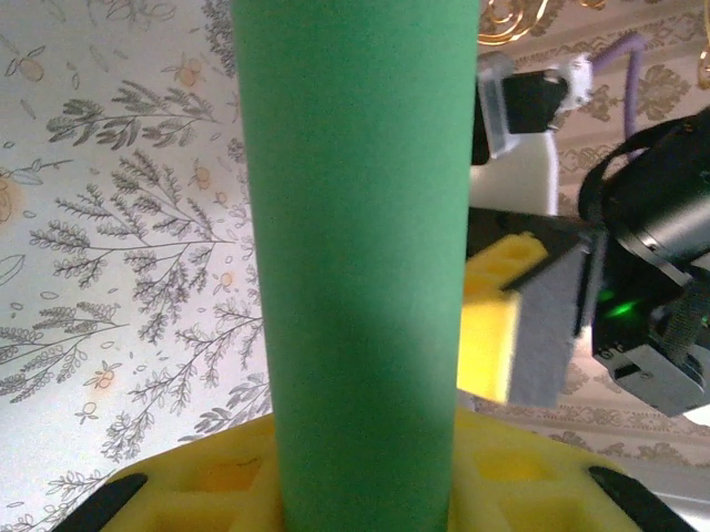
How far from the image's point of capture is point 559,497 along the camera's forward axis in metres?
0.058

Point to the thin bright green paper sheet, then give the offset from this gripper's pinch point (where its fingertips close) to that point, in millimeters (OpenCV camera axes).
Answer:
(355, 255), offset (-2, -35, -49)

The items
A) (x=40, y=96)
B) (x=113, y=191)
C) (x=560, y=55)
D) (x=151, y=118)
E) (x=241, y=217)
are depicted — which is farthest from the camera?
(x=560, y=55)

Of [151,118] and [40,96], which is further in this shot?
[151,118]

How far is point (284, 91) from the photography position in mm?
41

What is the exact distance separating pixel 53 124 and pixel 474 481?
0.231 metres

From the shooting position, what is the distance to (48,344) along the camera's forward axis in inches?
7.60

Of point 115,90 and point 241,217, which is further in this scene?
point 241,217

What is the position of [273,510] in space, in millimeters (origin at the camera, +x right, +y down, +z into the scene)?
(-12, 33, 58)

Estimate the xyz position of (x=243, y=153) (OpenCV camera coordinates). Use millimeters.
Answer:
(-82, -81, 307)

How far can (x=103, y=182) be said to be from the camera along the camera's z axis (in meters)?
0.219

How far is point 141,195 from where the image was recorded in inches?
9.30

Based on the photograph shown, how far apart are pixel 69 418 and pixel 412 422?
210 mm

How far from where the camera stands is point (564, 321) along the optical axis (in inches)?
5.50

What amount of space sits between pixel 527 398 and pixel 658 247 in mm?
124

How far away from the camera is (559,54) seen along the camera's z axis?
1.919 feet

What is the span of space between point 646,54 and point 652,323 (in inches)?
18.94

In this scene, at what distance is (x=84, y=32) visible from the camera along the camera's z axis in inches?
8.38
